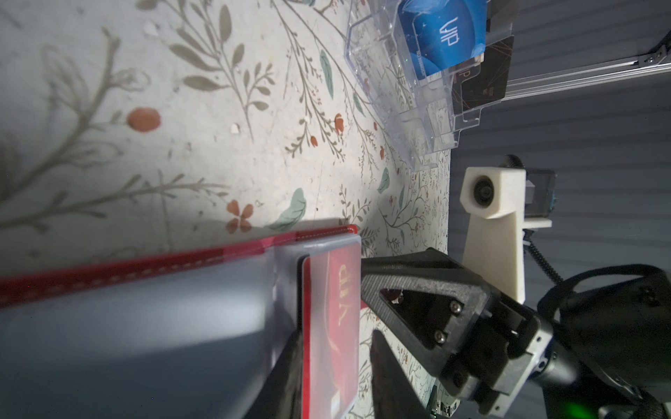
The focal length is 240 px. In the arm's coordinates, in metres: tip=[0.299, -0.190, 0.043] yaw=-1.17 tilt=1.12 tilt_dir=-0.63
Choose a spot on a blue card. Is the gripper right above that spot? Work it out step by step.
Blue card: pixel (441, 35)
Where the gripper would land: (318, 337)
Gap right in the picture ≈ 0.110 m
Gap up in the picture ≈ 0.175 m
Picture right, in the arm's axes = (cos(yaw), sin(yaw)) = (cos(-1.17), sin(-1.17)) = (0.390, -0.921)
Picture up, in the arm's axes = (-sin(yaw), cos(yaw)) = (0.921, 0.390)
Move = gap right · picture right + gap up · picture up = 0.110 · (0.390, -0.921) + 0.175 · (0.921, 0.390) = (0.204, -0.033) m
Target = tip + move = (0.299, -0.190) + (0.204, -0.033) = (0.503, -0.223) m
Distance to move = √(0.204² + (-0.033)²) = 0.207 m
Lined up (within 0.02 m)? 0.207 ≥ 0.02, so no
